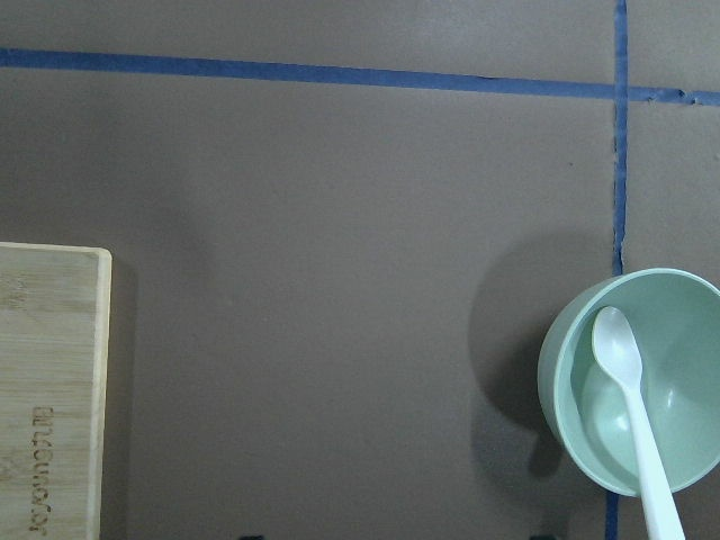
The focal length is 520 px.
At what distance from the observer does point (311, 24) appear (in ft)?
1.025

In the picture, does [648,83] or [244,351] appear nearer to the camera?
[244,351]

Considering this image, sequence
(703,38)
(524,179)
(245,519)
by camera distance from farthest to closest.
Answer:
1. (703,38)
2. (524,179)
3. (245,519)

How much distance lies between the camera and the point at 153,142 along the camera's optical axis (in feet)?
0.979

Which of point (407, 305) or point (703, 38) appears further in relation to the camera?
point (703, 38)

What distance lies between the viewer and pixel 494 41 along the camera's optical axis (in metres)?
0.334

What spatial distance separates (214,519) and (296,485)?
52 millimetres

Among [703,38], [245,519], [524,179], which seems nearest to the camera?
[245,519]

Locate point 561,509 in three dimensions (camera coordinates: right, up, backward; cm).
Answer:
(13.7, -16.0, -35.5)

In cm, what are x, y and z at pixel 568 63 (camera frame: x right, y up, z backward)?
(13.7, 13.8, -34.4)

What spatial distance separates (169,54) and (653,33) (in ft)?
1.039

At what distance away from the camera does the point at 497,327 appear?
34.1 centimetres

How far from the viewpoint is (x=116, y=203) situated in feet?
0.972

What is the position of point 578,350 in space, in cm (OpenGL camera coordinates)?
(14.6, -5.2, -34.9)

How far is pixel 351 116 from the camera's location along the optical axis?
0.319 m

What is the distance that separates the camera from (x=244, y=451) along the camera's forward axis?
314 millimetres

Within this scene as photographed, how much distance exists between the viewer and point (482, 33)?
33.2 cm

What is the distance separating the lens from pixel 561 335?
0.970 ft

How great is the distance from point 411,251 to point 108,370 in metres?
0.191

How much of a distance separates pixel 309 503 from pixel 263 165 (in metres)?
0.207

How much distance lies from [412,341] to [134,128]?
8.13 inches

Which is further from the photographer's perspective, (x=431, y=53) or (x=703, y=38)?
(x=703, y=38)

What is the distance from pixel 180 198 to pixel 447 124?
6.64 inches
